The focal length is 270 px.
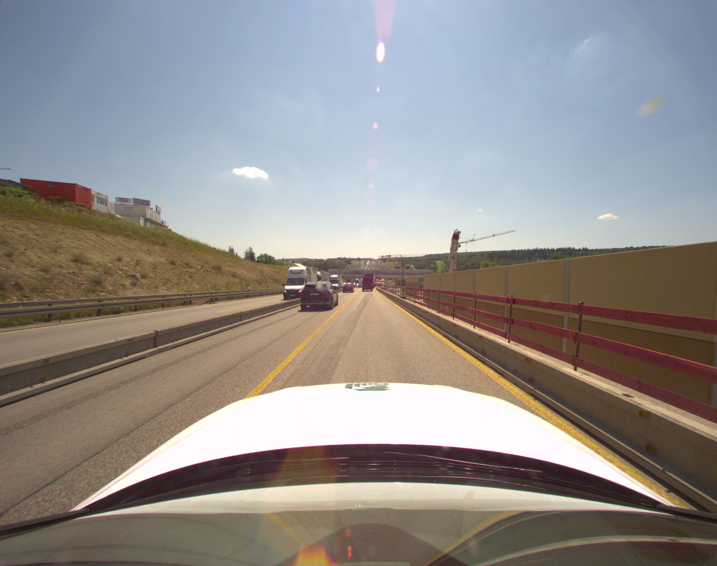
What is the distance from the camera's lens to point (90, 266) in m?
19.6

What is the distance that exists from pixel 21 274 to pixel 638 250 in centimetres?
2810

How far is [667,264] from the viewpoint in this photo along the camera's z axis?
25.1ft

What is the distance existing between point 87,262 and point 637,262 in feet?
101

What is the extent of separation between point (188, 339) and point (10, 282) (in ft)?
48.9

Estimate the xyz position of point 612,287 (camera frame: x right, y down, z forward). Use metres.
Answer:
(8.74, 0.22, 9.43)

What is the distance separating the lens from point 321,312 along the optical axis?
45.8ft

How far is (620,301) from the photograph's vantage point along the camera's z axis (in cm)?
910

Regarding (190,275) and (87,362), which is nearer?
(87,362)

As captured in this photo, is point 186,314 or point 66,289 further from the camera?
point 66,289

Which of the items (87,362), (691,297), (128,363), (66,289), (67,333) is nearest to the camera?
(87,362)

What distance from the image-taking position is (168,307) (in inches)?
677

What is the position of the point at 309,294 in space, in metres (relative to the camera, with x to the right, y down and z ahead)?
(-2.87, 0.68, 14.38)

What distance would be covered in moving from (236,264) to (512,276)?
4423cm

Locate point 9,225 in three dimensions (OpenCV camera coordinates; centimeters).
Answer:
(-2389, -376, 1810)

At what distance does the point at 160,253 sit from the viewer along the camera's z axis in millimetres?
30456

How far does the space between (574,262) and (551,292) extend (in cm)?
189

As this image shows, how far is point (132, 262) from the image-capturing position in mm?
24114

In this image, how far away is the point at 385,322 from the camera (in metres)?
10.3

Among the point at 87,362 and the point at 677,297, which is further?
the point at 677,297

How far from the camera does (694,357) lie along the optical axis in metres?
7.00

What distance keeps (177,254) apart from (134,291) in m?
15.0

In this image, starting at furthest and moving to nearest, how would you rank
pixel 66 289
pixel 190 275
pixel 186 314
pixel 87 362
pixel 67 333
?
pixel 190 275
pixel 66 289
pixel 186 314
pixel 67 333
pixel 87 362
